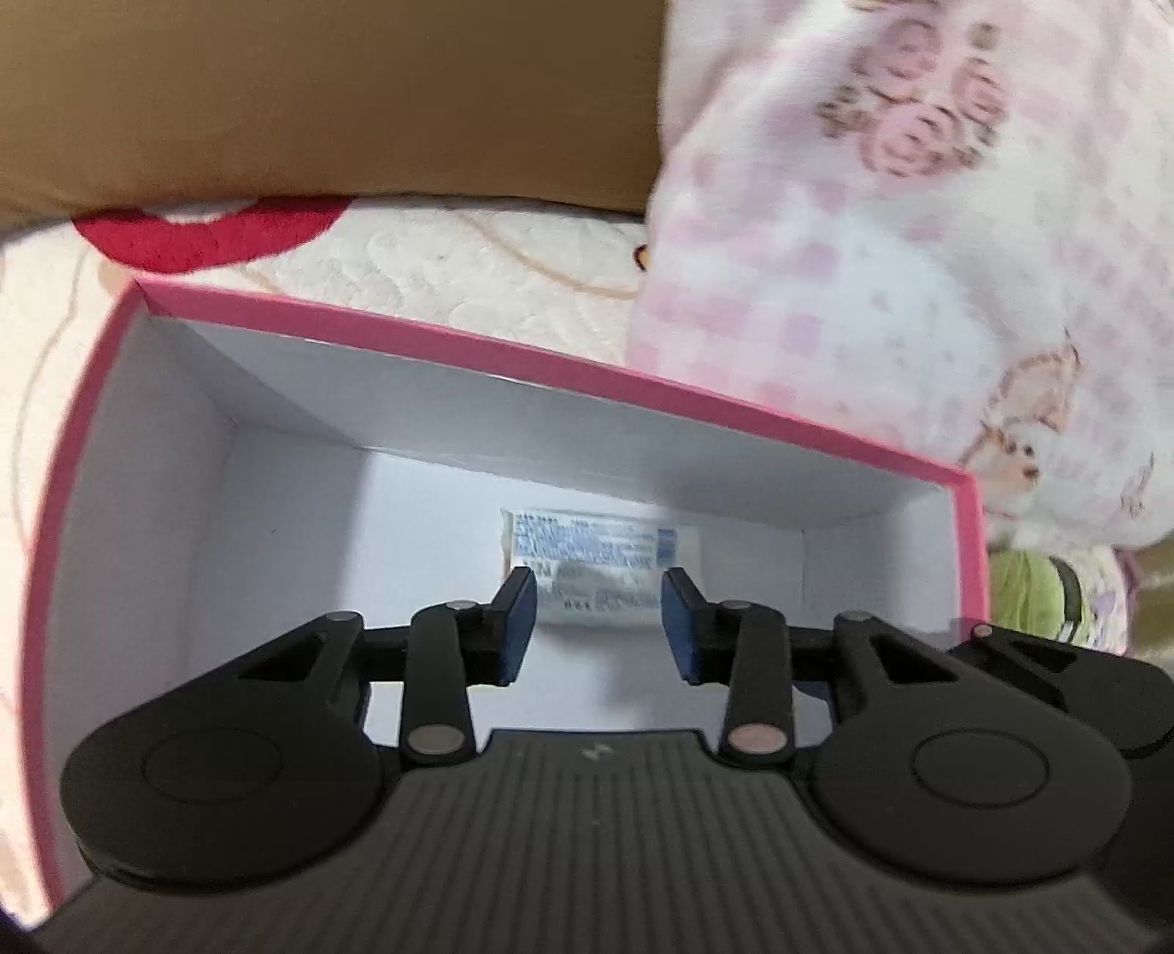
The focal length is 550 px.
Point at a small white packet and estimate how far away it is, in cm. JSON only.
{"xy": [596, 568], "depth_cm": 21.6}
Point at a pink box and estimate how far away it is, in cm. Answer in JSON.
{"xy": [258, 465], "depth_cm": 18.9}
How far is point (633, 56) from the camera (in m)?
0.16
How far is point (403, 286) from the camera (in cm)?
22.3
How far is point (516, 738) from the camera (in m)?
0.06
